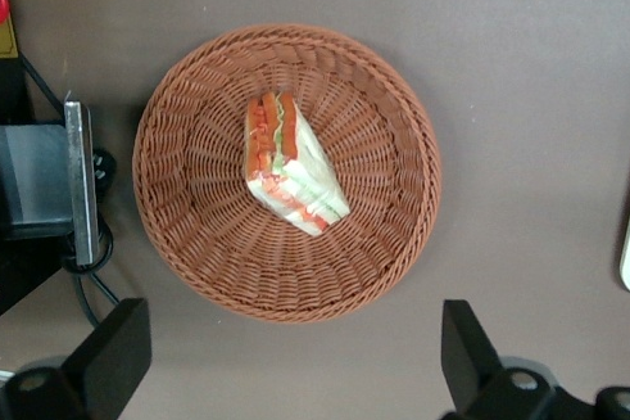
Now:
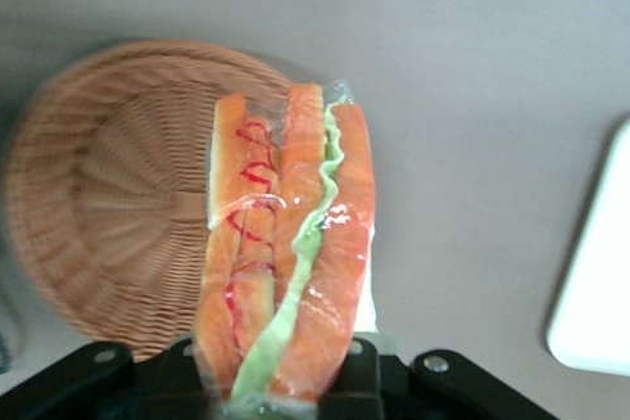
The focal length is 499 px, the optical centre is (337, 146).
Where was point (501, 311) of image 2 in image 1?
[572, 251]
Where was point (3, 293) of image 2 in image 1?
[127, 270]
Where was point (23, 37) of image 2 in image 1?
[137, 43]
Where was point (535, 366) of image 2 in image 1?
[612, 304]
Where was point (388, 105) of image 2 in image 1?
[448, 68]
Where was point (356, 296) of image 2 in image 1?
moved
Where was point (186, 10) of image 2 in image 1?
[269, 5]
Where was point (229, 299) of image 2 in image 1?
moved
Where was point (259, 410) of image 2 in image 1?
moved
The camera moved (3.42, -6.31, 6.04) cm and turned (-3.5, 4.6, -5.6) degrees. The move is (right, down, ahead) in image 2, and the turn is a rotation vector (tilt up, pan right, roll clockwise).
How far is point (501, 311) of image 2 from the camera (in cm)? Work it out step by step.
In image 1: (572, 251)
Lens distortion: small
Without the rotation = (572, 251) rotated by (3.5, -4.6, 5.6) degrees = (513, 236)
Parallax in y = 236 - 311 = -75 px
Pixels from centre = 236 - 146 = 90 px
Depth = (focal length * move down - pixels from centre * move ahead) / parallax = (499 * (-6.31) - 90 * 6.04) / (-75) = (-3148.69 - 543.6) / (-75) = -3692.29 / (-75) = 49.2 cm
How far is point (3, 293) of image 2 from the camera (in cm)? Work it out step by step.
In image 1: (127, 270)
Lens distortion: small
Without the rotation = (127, 270) rotated by (3.5, -4.6, 5.6) degrees = (71, 219)
Parallax in y = 219 - 293 = -74 px
Pixels from centre = 219 - 146 = 73 px
Depth = (focal length * move down - pixels from centre * move ahead) / parallax = (499 * (-6.31) - 73 * 6.04) / (-74) = (-3148.69 - 440.92) / (-74) = -3589.61 / (-74) = 48.5 cm
